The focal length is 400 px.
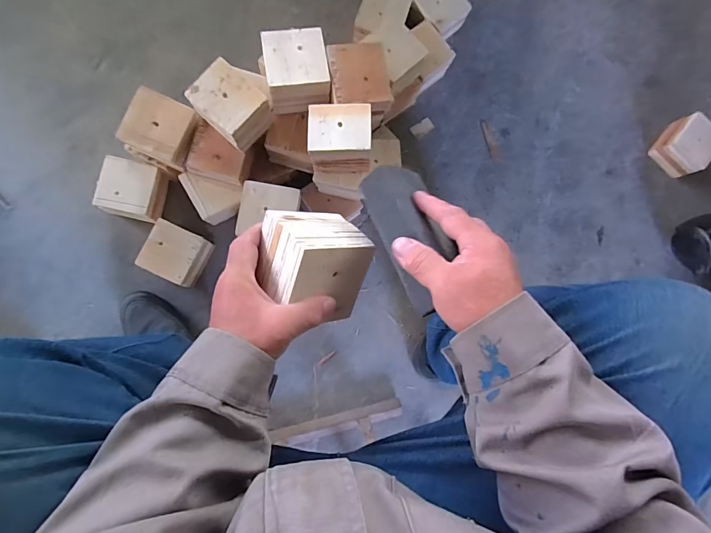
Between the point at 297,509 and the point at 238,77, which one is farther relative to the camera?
the point at 238,77

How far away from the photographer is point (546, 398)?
29.1 cm

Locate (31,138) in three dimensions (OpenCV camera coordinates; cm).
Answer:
(-64.3, -25.4, 79.5)

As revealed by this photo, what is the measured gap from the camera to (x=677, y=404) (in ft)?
1.05

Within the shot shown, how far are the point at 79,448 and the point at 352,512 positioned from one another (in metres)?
0.23

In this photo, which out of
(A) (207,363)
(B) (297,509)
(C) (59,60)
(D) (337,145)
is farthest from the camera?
(C) (59,60)

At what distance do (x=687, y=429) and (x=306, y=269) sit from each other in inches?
13.33

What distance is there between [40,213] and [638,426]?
3.200ft

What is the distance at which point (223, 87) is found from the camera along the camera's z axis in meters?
0.59

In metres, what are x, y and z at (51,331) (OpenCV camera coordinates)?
(-0.576, 0.124, 0.760)

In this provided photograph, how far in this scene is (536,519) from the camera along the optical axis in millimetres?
295

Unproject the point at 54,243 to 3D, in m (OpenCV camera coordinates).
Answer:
(-0.581, -0.043, 0.773)

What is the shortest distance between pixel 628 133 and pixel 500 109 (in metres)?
0.29

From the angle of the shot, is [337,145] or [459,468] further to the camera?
[337,145]

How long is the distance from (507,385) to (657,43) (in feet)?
3.44

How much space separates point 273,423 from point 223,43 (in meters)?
0.77

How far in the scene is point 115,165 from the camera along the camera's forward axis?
0.72 meters

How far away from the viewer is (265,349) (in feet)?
1.14

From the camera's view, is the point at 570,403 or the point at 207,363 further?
the point at 207,363

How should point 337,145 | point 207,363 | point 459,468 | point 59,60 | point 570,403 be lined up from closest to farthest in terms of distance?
point 570,403 < point 207,363 < point 459,468 < point 337,145 < point 59,60

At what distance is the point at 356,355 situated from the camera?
0.79 metres

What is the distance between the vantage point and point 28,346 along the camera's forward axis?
368 millimetres

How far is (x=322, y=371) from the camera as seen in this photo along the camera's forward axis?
78.5cm
